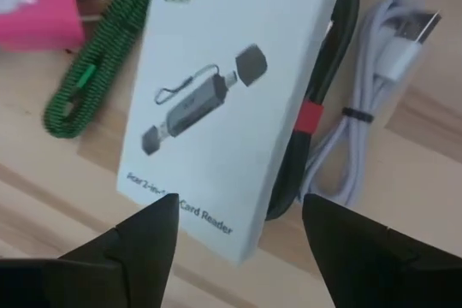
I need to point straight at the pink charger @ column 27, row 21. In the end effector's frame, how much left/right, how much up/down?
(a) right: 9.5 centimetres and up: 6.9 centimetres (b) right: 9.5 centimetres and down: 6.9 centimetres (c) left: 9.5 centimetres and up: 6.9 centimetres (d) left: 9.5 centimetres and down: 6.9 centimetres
c

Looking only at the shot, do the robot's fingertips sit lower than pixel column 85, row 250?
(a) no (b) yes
a

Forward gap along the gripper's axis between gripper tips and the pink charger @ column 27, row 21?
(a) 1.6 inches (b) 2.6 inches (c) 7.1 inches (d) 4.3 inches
a

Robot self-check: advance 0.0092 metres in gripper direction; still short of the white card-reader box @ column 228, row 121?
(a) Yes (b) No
a

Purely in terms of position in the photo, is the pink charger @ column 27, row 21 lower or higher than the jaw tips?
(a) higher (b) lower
a

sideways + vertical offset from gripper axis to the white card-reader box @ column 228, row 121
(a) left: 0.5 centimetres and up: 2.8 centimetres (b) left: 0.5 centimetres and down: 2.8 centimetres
a

